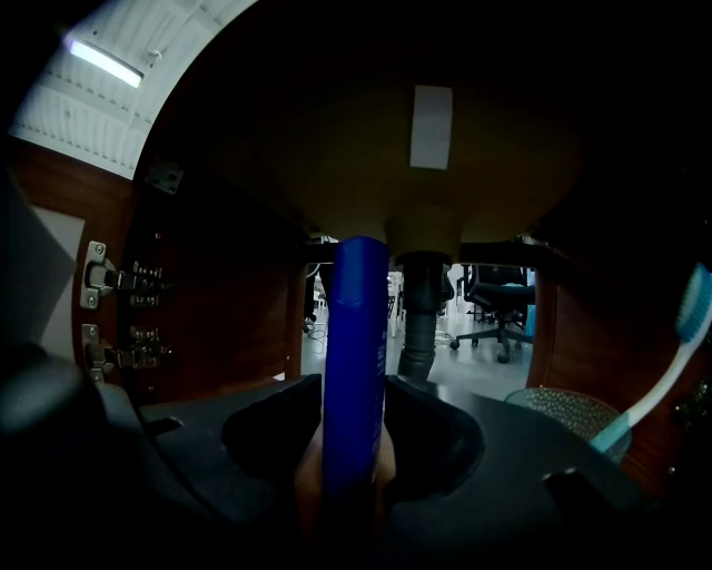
> Give me the depth of the point at 391,346. Reply in plain English.
1189 mm from the camera.
> How much greater is the camera distance to the point at 297,283 than to the point at 263,333? Reply in plain English.
It's 91 mm deeper.
> Based on this photo, what's the distance between the point at 492,387 and the point at 297,283? Reply in plain English.
My estimate is 783 mm.
> How far away does the point at 465,351 sit from the point where this was shot? Reply in plain English.
Roughly 1018 mm.
> Say the depth of the point at 443,367. Reply in plain English.
Roughly 764 mm.
